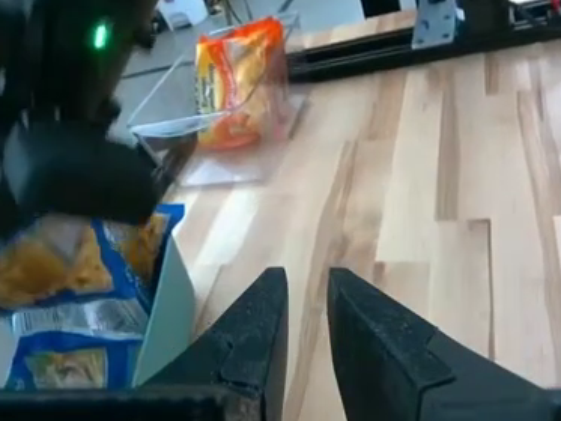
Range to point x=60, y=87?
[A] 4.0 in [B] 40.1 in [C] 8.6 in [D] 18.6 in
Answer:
[C] 8.6 in
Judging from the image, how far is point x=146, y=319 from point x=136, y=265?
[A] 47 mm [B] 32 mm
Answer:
[A] 47 mm
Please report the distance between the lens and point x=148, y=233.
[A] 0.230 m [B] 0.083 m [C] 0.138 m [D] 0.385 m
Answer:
[D] 0.385 m
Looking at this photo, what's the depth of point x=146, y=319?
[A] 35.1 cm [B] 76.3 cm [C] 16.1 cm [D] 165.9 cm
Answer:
[A] 35.1 cm
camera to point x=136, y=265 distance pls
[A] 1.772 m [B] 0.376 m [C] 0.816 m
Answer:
[B] 0.376 m
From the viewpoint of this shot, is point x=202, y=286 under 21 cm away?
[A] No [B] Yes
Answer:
[A] No
